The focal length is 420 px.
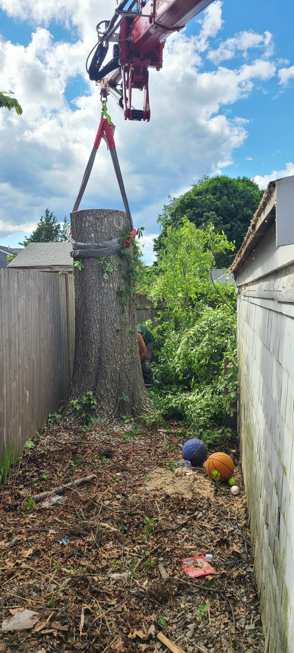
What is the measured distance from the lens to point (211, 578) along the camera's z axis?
9.19ft

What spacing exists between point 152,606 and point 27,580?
0.85 meters

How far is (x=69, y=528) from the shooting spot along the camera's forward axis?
3326 millimetres

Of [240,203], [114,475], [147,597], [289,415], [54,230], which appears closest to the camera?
[289,415]

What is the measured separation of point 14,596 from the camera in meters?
2.59

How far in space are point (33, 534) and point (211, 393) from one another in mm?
3333

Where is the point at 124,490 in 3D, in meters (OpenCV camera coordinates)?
(-0.22, 1.61, 4.06)

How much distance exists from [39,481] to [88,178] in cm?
413

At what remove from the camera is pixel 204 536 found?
330cm

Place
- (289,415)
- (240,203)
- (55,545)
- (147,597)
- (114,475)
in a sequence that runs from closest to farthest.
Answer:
(289,415), (147,597), (55,545), (114,475), (240,203)

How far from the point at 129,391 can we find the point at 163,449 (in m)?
1.08

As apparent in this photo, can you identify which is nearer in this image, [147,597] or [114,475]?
[147,597]

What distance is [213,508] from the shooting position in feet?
12.2

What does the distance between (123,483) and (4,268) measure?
97.0 inches

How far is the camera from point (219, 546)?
3174mm

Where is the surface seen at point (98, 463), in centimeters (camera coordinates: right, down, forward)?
(-54, 152, 459)

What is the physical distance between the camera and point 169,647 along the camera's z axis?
7.38ft

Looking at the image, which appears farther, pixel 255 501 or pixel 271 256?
pixel 255 501

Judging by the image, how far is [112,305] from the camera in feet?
19.3

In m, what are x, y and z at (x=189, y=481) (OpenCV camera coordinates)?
(0.44, 1.61, 4.31)

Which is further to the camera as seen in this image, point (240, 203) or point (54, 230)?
point (54, 230)

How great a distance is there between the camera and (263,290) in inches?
97.0

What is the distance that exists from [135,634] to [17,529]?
1.38 metres
